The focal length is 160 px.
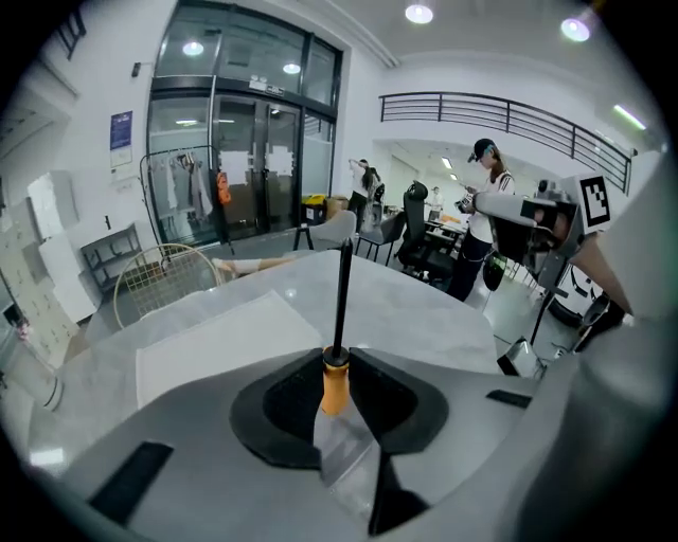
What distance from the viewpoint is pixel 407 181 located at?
16.681ft

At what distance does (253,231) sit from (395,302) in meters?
3.057

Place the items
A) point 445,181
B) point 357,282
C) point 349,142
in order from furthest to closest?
point 445,181 > point 349,142 > point 357,282

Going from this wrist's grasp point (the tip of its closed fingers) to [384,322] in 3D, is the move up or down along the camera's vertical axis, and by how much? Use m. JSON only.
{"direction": "down", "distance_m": 0.060}

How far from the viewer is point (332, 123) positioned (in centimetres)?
288.1

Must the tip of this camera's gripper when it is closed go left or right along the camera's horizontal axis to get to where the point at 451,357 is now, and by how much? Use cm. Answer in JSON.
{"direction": "right", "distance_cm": 22.2}

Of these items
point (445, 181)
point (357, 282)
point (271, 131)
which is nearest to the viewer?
point (357, 282)

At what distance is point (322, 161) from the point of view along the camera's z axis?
3.225 metres

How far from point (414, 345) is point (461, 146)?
4352 millimetres

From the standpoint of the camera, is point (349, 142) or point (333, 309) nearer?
point (333, 309)

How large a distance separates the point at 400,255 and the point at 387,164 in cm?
435.2

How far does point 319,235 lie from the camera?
1.355 meters

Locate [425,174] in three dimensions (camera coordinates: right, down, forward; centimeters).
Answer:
(344.7, -373.9, 511.3)

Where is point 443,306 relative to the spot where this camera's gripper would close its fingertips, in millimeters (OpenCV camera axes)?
(289, 44, 277)

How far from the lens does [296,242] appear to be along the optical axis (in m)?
1.317

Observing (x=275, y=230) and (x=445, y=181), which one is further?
(x=445, y=181)

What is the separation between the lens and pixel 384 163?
4.278 m

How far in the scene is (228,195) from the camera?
189.1cm

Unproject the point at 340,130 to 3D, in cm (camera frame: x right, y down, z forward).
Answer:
(11.3, -313.8, 288.2)

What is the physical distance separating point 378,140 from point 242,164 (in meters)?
3.496

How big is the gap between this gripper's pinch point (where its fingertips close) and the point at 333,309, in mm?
254

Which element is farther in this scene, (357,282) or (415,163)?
(415,163)

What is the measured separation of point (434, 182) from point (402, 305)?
615.5 centimetres

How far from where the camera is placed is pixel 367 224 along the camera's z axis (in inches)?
138.50

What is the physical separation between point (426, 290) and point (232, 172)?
2.999m

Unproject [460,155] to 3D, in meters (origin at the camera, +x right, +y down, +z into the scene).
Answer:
(3.072, -2.870, 2.816)

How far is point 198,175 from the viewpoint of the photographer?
4.521 feet
